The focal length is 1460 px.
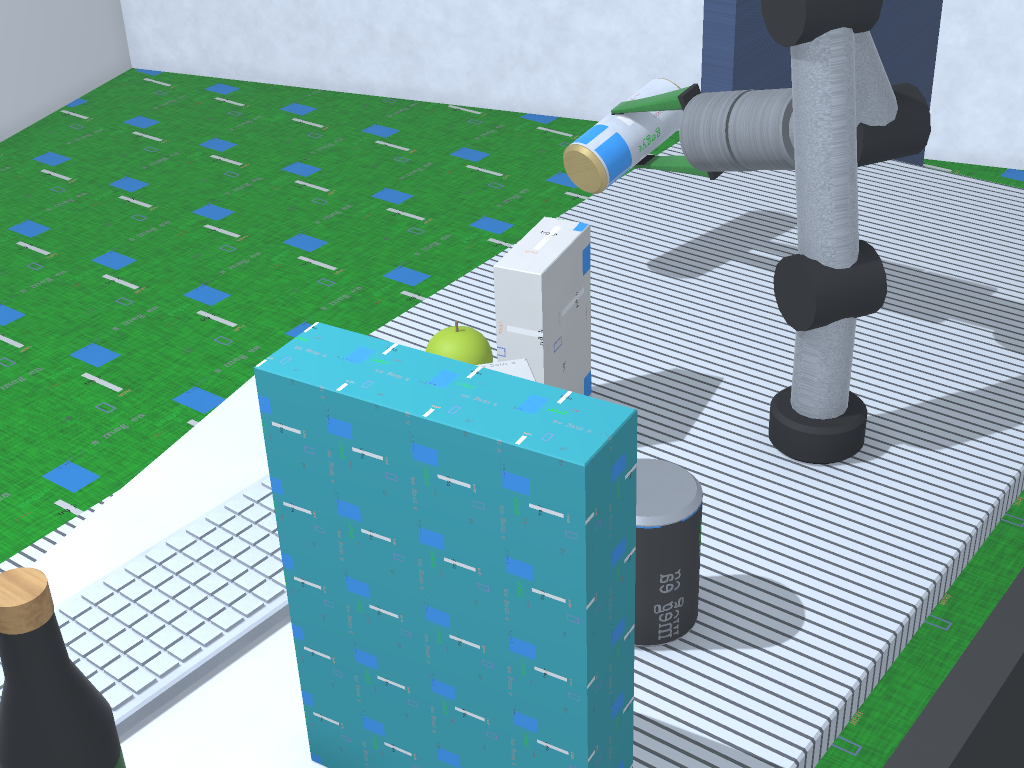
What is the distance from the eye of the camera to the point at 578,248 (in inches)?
45.54

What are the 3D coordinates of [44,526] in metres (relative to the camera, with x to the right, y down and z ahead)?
(-0.813, 0.248, 2.546)

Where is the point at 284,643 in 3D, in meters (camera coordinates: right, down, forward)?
(-0.157, 0.179, 1.010)

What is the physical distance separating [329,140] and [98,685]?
125.60 inches

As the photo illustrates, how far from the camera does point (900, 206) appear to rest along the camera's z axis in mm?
1577

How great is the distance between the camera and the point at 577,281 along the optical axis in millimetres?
1169

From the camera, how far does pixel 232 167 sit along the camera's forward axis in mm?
3880

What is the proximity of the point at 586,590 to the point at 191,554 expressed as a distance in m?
0.447

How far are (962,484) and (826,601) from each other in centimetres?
18.8

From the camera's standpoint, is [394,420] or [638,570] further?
[638,570]

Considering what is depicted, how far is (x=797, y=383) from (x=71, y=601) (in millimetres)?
574

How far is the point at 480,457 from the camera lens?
711mm

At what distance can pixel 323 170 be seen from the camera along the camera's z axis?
3.842 meters

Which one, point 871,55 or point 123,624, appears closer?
point 123,624

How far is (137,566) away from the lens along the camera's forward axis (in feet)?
3.482

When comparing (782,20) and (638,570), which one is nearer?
(638,570)

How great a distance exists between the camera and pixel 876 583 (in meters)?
1.044

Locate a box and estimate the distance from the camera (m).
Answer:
[547,304], 1.121 m
